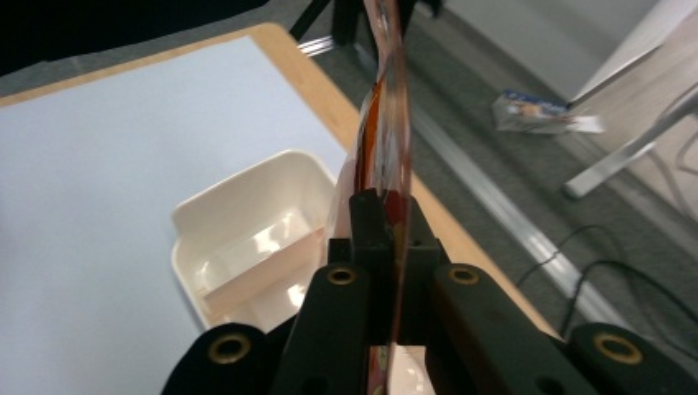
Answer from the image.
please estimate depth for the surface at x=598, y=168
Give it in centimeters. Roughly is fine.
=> 130 centimeters
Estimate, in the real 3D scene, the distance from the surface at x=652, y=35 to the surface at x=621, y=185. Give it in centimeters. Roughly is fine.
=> 62 centimeters
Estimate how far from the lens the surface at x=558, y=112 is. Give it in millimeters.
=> 1391 millimeters
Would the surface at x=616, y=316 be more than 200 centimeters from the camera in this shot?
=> No
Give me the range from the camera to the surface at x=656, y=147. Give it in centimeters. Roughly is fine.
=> 145 centimeters
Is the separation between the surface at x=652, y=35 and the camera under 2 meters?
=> Yes
